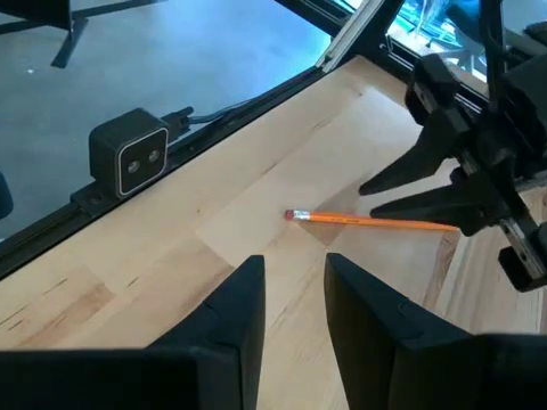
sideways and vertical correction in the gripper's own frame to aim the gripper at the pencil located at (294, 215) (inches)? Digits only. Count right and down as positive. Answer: 0.7, 2.3
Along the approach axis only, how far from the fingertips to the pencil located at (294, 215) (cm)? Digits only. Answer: 18.6
